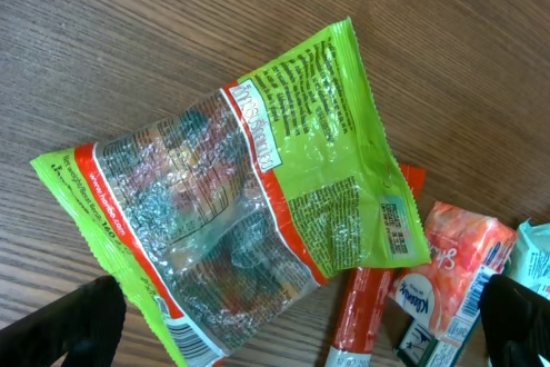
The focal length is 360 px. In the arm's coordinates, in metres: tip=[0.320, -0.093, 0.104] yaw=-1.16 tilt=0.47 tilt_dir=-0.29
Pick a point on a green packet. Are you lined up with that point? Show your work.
Green packet: pixel (245, 199)
Spot straight below the gripper: (244, 215)
Offset right in the image: about 0.000 m
Offset up in the image: about 0.009 m
Image right, in the arm's axes = (cos(yaw), sin(yaw)) = (cos(-1.16), sin(-1.16)) = (0.399, -0.917)
Image up, in the arm's axes = (-sin(yaw), cos(yaw)) = (0.917, 0.399)
Move = offset right * image right + offset up * image up = 0.000 * (0.399, -0.917) + 0.009 * (0.917, 0.399) = (0.008, 0.004) m
Target = tip + move = (0.320, -0.093) + (0.008, 0.004) = (0.328, -0.089) m
Length of the move = sqrt(0.008^2 + 0.004^2) = 0.009 m
Lined up (within 0.02 m)? 0.009 < 0.02, so yes
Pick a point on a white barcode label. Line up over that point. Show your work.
White barcode label: pixel (467, 311)
Spot straight below the gripper: (244, 215)
Offset right in the image: about 0.118 m
Offset up in the image: about -0.056 m
Image right, in the arm's axes = (cos(yaw), sin(yaw)) = (cos(-1.16), sin(-1.16)) = (0.399, -0.917)
Image up, in the arm's axes = (-sin(yaw), cos(yaw)) = (0.917, 0.399)
Move = offset right * image right + offset up * image up = 0.118 * (0.399, -0.917) + (-0.056) * (0.917, 0.399) = (-0.004, -0.131) m
Target = tip + move = (0.320, -0.093) + (-0.004, -0.131) = (0.316, -0.224) m
Length of the move = sqrt((-0.004)^2 + (-0.131)^2) = 0.131 m
Already lined up (within 0.02 m)? 0.131 >= 0.02, so no
